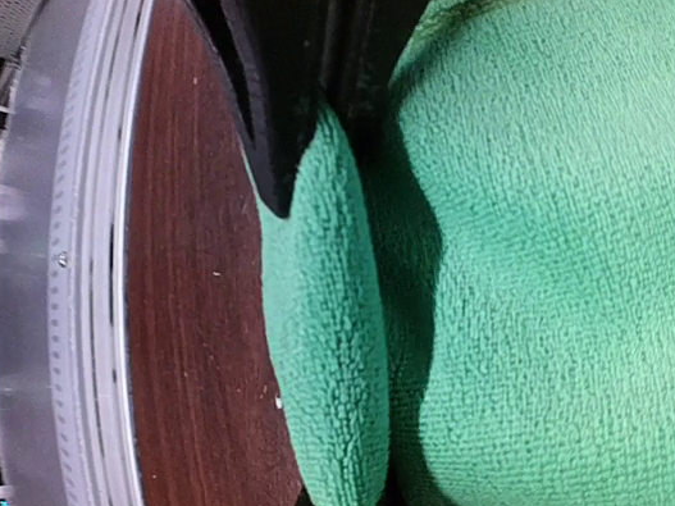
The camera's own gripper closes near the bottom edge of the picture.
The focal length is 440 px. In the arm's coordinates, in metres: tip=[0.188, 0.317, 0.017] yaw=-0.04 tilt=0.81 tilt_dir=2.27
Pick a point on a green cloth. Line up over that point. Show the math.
Green cloth: pixel (533, 350)
Where the gripper would land: (376, 471)
Error right in the image: about 0.043 m
Error up in the image: about 0.033 m
Image right, in the arm's axes = (cos(yaw), sin(yaw)) = (cos(-0.04), sin(-0.04)) = (0.999, -0.040)
Image up, in the arm's axes = (-sin(yaw), cos(yaw)) = (0.040, 0.999)
Move = error right * image right + error up * image up = 0.043 * (0.999, -0.040) + 0.033 * (0.040, 0.999) = (0.044, 0.031) m
Goal = tip + move = (0.188, 0.317) + (0.044, 0.031) = (0.232, 0.348) m
Length of the move = sqrt(0.044^2 + 0.031^2) = 0.054 m
Lined up before the move (within 0.02 m)? 0.054 >= 0.02, so no
